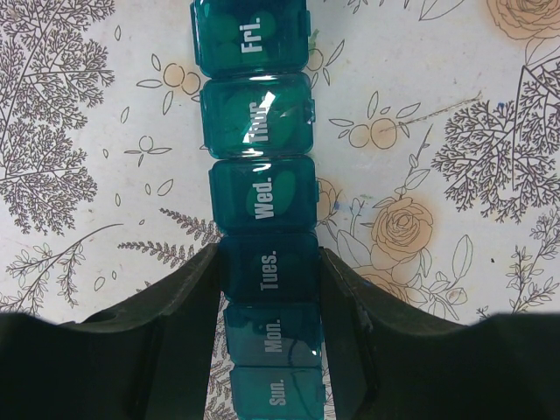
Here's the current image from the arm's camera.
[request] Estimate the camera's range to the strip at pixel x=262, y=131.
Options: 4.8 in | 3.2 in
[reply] 4.8 in
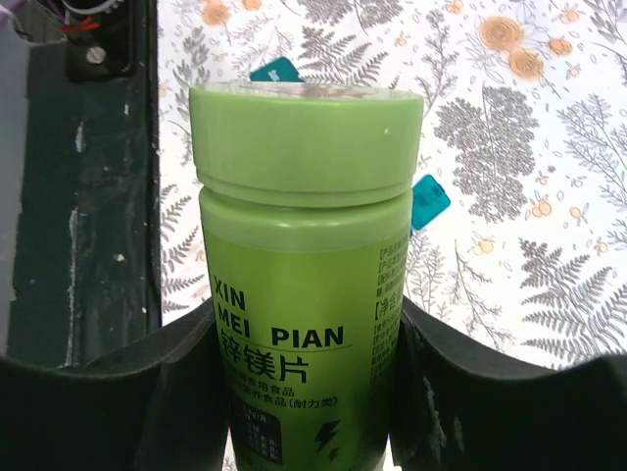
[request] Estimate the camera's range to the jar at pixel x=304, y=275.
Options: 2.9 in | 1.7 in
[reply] 2.9 in
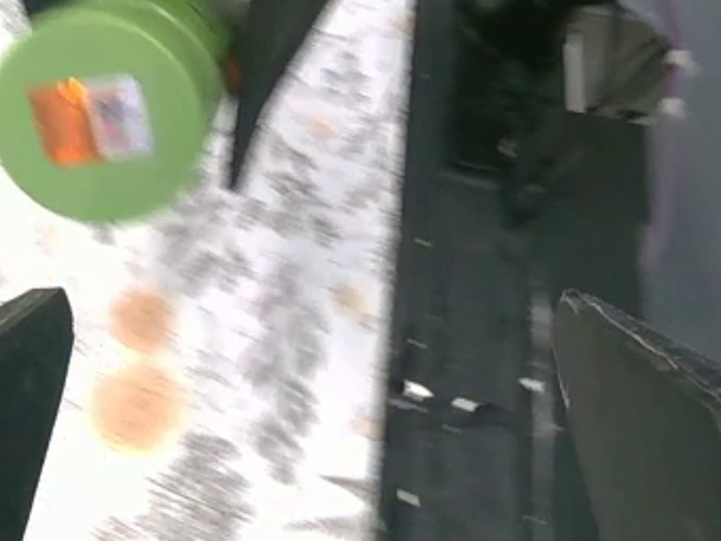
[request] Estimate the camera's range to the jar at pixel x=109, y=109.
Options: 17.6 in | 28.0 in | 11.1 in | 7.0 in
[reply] 7.0 in
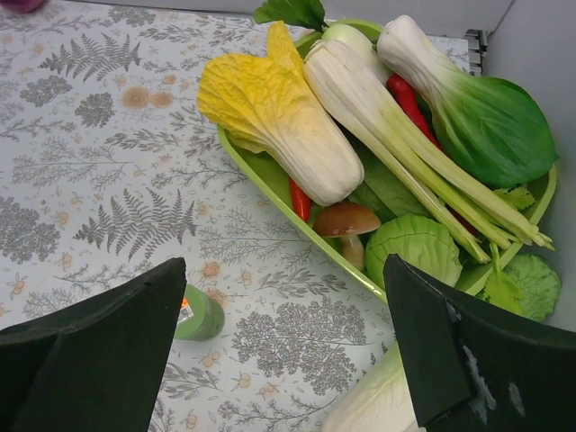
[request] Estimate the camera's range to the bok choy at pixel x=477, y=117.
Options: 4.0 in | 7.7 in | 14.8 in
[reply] 14.8 in
